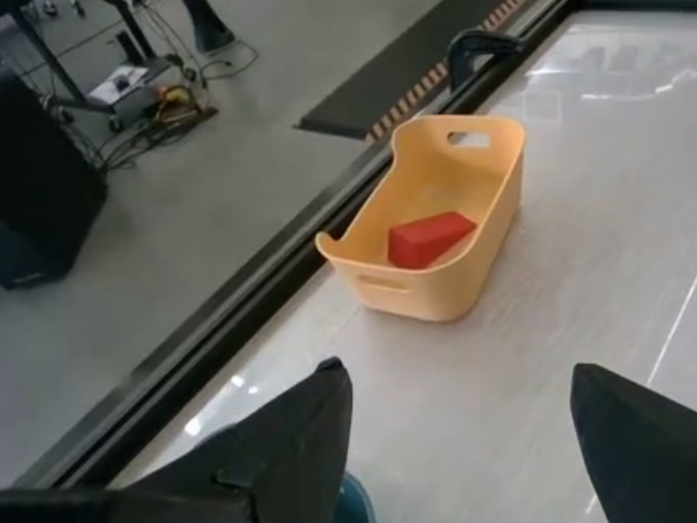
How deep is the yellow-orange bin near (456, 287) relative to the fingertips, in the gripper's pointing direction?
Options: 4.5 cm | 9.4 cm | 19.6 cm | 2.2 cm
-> 19.6 cm
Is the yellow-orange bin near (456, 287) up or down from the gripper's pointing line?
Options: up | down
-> down
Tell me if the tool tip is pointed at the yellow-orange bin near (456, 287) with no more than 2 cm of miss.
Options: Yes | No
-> No
